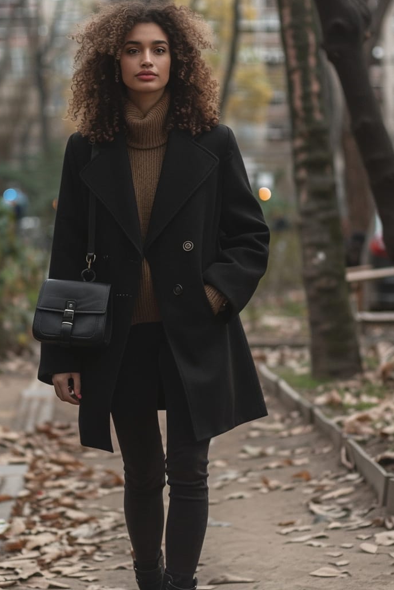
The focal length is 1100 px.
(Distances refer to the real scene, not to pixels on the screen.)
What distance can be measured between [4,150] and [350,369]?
37.0 m

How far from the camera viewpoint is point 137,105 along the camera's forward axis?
3762 millimetres

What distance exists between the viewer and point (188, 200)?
3614 mm

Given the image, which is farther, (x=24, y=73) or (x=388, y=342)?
(x=24, y=73)

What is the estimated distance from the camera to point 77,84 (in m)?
3.85

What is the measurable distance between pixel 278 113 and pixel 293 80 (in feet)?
233

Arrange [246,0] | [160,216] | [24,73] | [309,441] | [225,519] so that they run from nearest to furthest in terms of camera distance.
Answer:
[160,216] → [225,519] → [309,441] → [246,0] → [24,73]

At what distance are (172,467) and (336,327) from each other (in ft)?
16.9

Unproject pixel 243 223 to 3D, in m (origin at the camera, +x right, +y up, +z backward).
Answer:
(0.16, 0.24, -3.71)

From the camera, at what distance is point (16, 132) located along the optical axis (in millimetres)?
43993

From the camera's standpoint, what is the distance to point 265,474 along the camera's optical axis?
270 inches

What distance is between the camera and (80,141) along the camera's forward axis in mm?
3804

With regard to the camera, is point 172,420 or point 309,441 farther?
point 309,441

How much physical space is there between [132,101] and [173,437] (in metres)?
1.15

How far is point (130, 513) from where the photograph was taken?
3939 mm

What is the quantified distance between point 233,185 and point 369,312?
973 centimetres

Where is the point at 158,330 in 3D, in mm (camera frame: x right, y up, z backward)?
(-129, -118, -3692)

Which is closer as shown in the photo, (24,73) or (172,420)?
(172,420)

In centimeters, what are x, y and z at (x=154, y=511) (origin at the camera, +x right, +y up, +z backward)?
(-15, -78, -394)

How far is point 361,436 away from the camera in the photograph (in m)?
6.49

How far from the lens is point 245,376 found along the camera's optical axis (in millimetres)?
3785

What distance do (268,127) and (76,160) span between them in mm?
75012

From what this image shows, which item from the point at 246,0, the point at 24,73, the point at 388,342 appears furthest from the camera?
the point at 24,73
